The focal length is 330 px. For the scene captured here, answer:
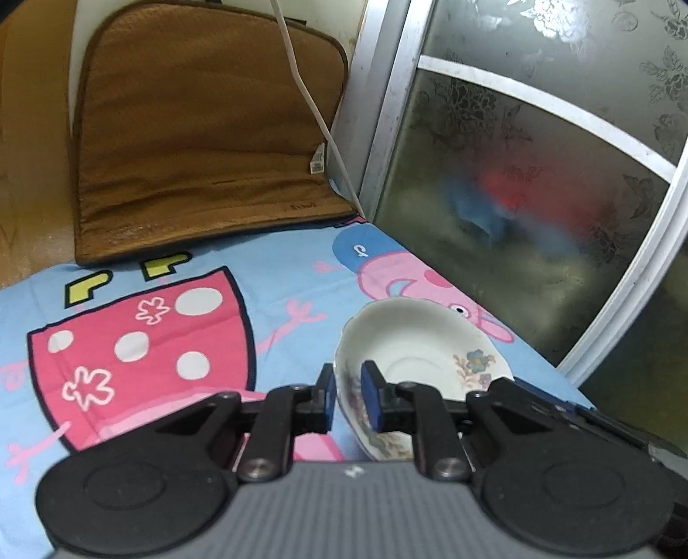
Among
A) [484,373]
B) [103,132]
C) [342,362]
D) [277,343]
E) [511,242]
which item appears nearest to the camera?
[342,362]

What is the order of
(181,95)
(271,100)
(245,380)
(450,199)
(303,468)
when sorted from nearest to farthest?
(303,468) → (245,380) → (181,95) → (271,100) → (450,199)

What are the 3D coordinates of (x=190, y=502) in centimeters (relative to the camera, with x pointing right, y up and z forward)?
(-2.9, -4.1, 4.4)

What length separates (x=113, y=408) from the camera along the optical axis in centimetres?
15.6

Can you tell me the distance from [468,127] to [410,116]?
105mm

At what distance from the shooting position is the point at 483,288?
1.542 feet

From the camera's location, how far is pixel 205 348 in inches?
8.37

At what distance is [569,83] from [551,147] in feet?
0.302

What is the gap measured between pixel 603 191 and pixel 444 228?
0.840 feet

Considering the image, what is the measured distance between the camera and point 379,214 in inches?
22.82

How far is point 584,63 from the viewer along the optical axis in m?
0.244

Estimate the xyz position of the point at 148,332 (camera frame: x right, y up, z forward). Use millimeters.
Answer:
(-150, -39, 213)

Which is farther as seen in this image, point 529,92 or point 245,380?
point 529,92

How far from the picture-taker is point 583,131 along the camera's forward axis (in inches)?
11.09

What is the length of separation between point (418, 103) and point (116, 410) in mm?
526

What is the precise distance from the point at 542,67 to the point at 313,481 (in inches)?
18.36

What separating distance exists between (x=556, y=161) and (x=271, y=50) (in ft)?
1.257

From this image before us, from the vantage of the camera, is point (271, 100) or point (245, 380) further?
point (271, 100)

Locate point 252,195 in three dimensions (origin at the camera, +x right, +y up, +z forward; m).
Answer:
(-0.124, 0.113, 0.418)

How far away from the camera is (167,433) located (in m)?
0.071

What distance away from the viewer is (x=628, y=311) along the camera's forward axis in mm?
256

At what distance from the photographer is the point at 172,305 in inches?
9.51

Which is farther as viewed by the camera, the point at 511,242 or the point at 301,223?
the point at 511,242
